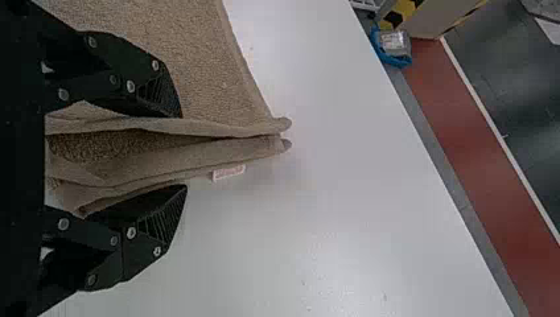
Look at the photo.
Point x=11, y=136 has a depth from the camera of 9cm.
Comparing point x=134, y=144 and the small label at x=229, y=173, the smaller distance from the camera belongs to point x=134, y=144.
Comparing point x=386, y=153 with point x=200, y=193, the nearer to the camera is point x=200, y=193.
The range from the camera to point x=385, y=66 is 199cm.
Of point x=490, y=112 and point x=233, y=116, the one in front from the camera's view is point x=233, y=116.
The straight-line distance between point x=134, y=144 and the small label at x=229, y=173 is 7cm.
